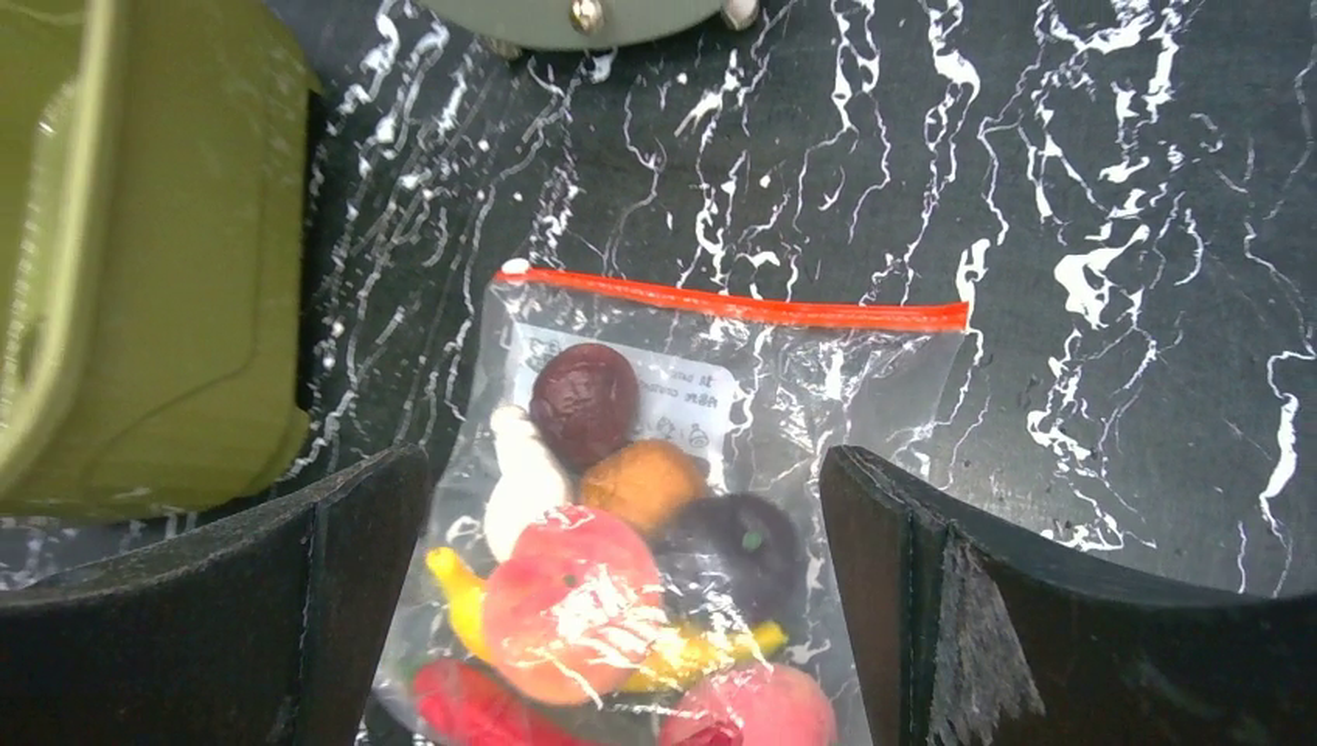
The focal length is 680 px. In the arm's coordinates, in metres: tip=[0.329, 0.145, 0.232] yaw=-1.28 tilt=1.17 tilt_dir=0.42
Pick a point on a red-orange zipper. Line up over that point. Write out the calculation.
Red-orange zipper: at (771, 311)
Where the gripper would land: (745, 516)
Gap right in the image ≈ 0.017 m
Gap up in the image ≈ 0.111 m
Image right, in the arm's axes = (cos(yaw), sin(yaw)) = (cos(-1.28), sin(-1.28)) = (0.287, -0.958)
Image up, in the arm's axes = (-sin(yaw), cos(yaw)) = (0.958, 0.287)
Move = gap right × image right + gap up × image up = 0.017 × (0.287, -0.958) + 0.111 × (0.958, 0.287) = (0.111, 0.016) m
Goal = tip + move = (0.329, 0.145) + (0.111, 0.016) = (0.440, 0.161) m
Distance to move = √(0.111² + 0.016²) = 0.112 m
Lined up to begin with (within 0.02 m)? 0.112 ≥ 0.02, so no
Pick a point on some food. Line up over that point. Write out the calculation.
Food: at (587, 389)
Where the gripper would land: (745, 516)
Gap right in the image ≈ -0.074 m
Gap up in the image ≈ 0.064 m
Image right, in the arm's axes = (cos(yaw), sin(yaw)) = (cos(-1.28), sin(-1.28)) = (0.287, -0.958)
Image up, in the arm's axes = (-sin(yaw), cos(yaw)) = (0.958, 0.287)
Move = gap right × image right + gap up × image up = -0.074 × (0.287, -0.958) + 0.064 × (0.958, 0.287) = (0.040, 0.089) m
Goal = tip + move = (0.329, 0.145) + (0.040, 0.089) = (0.369, 0.234) m
Distance to move = √(0.040² + 0.089²) = 0.098 m
Lined up to begin with (within 0.02 m)? 0.098 ≥ 0.02, so no
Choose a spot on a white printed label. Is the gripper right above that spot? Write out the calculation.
White printed label: at (688, 389)
Where the gripper would land: (745, 516)
Gap right in the image ≈ -0.029 m
Gap up in the image ≈ 0.070 m
Image right, in the arm's axes = (cos(yaw), sin(yaw)) = (cos(-1.28), sin(-1.28)) = (0.287, -0.958)
Image up, in the arm's axes = (-sin(yaw), cos(yaw)) = (0.958, 0.287)
Move = gap right × image right + gap up × image up = -0.029 × (0.287, -0.958) + 0.070 × (0.958, 0.287) = (0.059, 0.048) m
Goal = tip + move = (0.329, 0.145) + (0.059, 0.048) = (0.388, 0.193) m
Distance to move = √(0.059² + 0.048²) = 0.076 m
Lined up (within 0.02 m)? 0.076 ≥ 0.02, so no
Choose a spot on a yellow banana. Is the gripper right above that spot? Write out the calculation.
Yellow banana: at (693, 653)
Where the gripper would land: (745, 516)
Gap right in the image ≈ -0.021 m
Gap up in the image ≈ -0.059 m
Image right, in the arm's axes = (cos(yaw), sin(yaw)) = (cos(-1.28), sin(-1.28)) = (0.287, -0.958)
Image up, in the arm's axes = (-sin(yaw), cos(yaw)) = (0.958, 0.287)
Move = gap right × image right + gap up × image up = -0.021 × (0.287, -0.958) + (-0.059) × (0.958, 0.287) = (-0.063, 0.003) m
Goal = tip + move = (0.329, 0.145) + (-0.063, 0.003) = (0.266, 0.148) m
Distance to move = √((-0.063)² + 0.003²) = 0.063 m
Lined up (within 0.02 m)? 0.063 ≥ 0.02, so no
